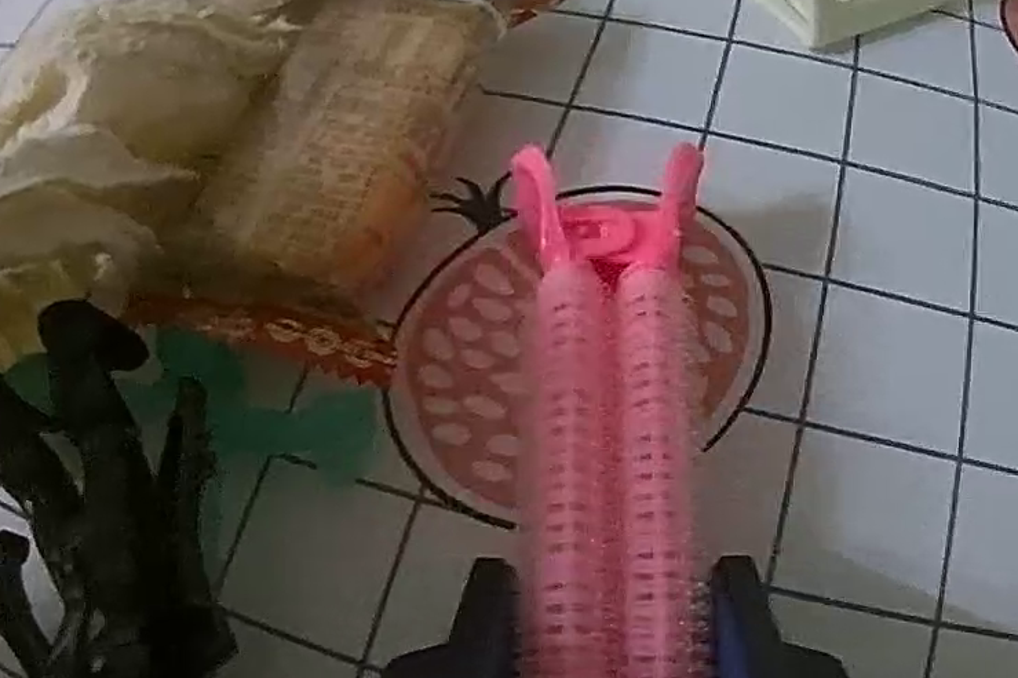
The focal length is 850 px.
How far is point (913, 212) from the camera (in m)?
0.16
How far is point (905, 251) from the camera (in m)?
0.16
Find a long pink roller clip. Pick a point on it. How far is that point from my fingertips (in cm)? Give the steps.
Where the fingertips would meet: pixel (610, 596), depth ≈ 12.9 cm
Long pink roller clip: pixel (615, 624), depth ≈ 11.3 cm
Forward = object depth - fingertip depth = 11.3 - 12.9 = -1.6 cm
Right of the fingertips ≈ 0.0 cm
Down from the fingertips ≈ -0.1 cm
Straight-line distance = √(forward² + right² + down²) = √((-1.6)² + 0.0² + (-0.1)²) = 1.6 cm
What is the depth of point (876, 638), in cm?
12.6
